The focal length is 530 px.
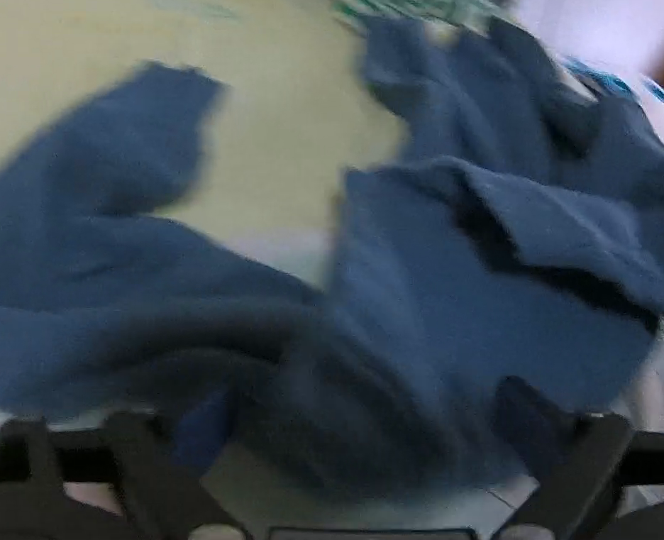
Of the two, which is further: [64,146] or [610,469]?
[64,146]

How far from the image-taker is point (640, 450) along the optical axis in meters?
0.08

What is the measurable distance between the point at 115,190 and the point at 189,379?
11.0 centimetres

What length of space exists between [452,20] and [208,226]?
381mm

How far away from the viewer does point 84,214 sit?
0.775 ft

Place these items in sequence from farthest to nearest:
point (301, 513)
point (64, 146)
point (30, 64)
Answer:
point (30, 64) > point (64, 146) > point (301, 513)

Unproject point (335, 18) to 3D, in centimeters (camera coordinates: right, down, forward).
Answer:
(0.1, -23.3, 45.1)

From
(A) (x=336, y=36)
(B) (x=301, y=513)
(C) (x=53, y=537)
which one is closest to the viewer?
(C) (x=53, y=537)

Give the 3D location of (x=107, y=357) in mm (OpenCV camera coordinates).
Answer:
(-86, 34, 187)

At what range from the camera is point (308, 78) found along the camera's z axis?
375 millimetres

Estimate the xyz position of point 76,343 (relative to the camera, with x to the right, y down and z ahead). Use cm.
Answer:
(-9.7, 2.8, 18.2)

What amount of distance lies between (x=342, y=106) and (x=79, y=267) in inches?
8.72

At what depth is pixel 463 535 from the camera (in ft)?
0.20

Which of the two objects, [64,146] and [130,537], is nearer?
[130,537]

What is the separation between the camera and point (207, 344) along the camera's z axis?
0.20 m

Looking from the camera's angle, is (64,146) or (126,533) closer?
(126,533)

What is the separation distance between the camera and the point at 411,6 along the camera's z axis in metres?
0.46

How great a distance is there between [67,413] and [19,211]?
4.11 inches

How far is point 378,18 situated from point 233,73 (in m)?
0.15

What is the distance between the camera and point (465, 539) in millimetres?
60

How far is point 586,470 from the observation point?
7.4cm

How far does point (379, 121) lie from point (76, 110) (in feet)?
0.67

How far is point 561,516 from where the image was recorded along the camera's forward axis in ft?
0.21
